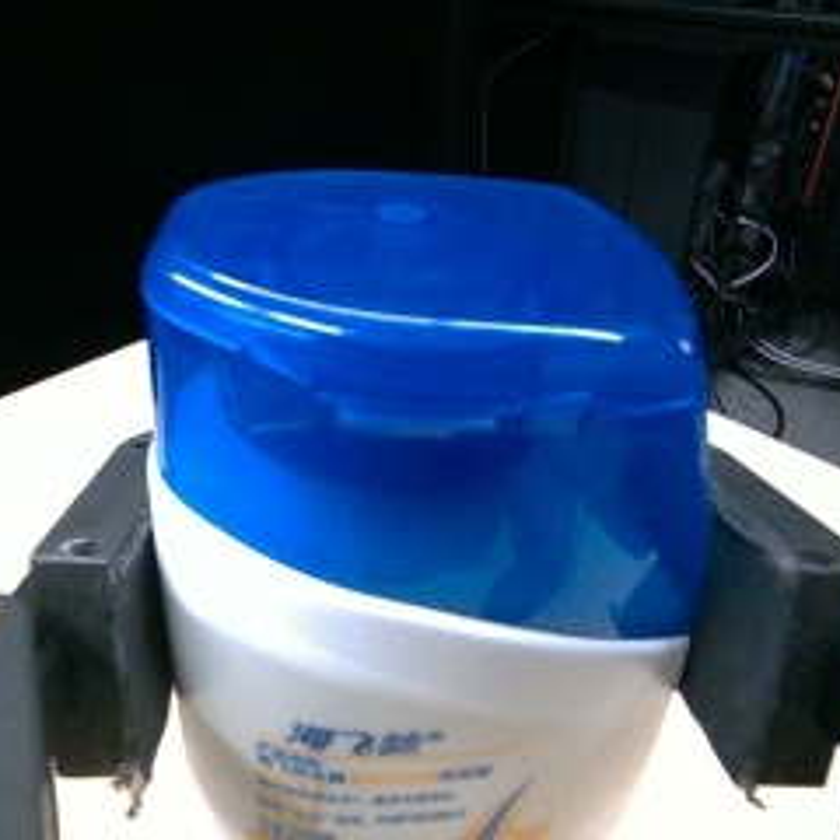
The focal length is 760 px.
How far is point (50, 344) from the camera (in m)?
1.021
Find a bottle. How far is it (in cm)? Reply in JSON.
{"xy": [428, 505], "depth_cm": 6.1}
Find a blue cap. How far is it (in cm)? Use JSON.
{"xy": [425, 337], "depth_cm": 5.7}
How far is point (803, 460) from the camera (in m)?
0.431
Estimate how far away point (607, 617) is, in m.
0.069
